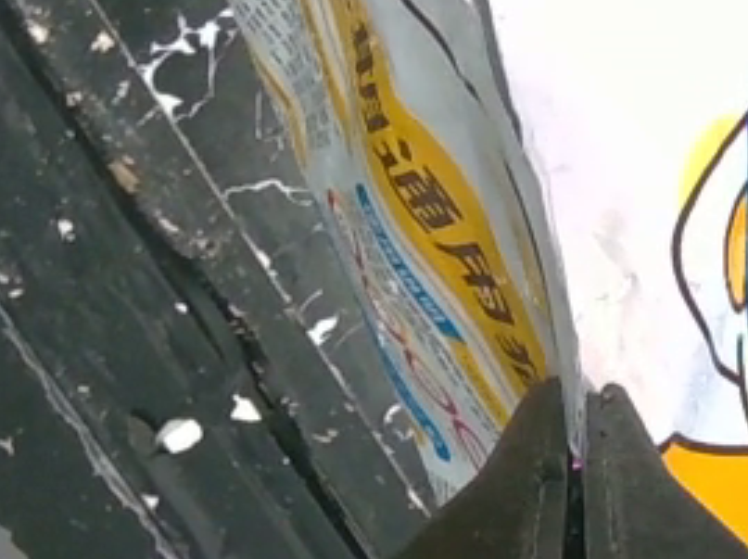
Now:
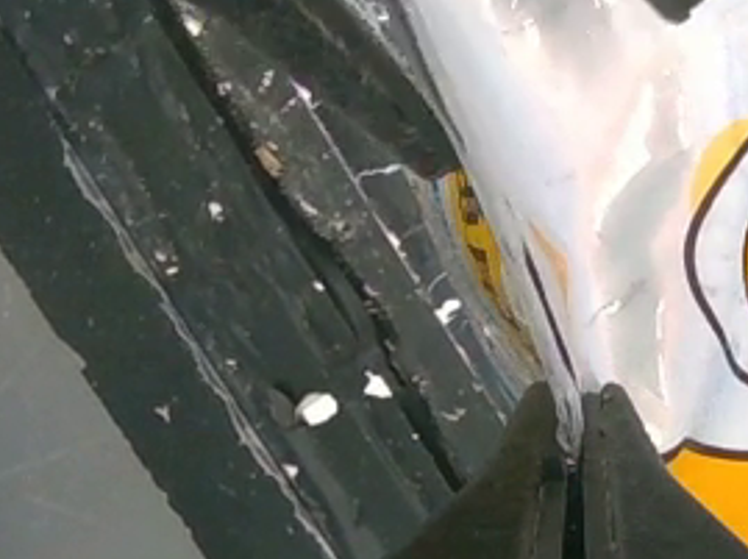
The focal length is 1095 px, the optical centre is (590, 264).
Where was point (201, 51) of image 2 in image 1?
[47, 59]
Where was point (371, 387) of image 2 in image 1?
[238, 411]
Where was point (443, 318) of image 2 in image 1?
[316, 338]
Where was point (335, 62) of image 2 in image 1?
moved
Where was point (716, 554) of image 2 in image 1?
on the gripper
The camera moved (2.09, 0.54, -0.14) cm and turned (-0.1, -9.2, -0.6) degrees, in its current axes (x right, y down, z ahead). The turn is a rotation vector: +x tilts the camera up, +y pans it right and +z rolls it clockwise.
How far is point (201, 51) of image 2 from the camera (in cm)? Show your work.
Same point in image 1: (47, 59)
Lens distortion: small
Corrected for the turn = (47, 59) rotated by (0.1, 9.2, 0.6) degrees = (253, 65)
Parallax in x = 253 - 201 = 52 px
Pixels from centre = 253 - 590 = -337 px
Depth = (focal length · move right - pixels from centre · move ahead) / parallax = (1095 · 2.09 - (-337) · (-0.14)) / 52 = (2288.55 - 47.18) / 52 = 2241.37 / 52 = 43.1 cm
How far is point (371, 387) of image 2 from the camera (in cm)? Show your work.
Same point in image 1: (238, 411)
Lens distortion: small
Corrected for the turn = (238, 411) rotated by (0.1, 9.2, 0.6) degrees = (423, 401)
Parallax in x = 423 - 371 = 52 px
Pixels from centre = 423 - 590 = -167 px
Depth = (focal length · move right - pixels from centre · move ahead) / parallax = (1095 · 2.09 - (-167) · (-0.14)) / 52 = (2288.55 - 23.38) / 52 = 2265.17 / 52 = 43.6 cm
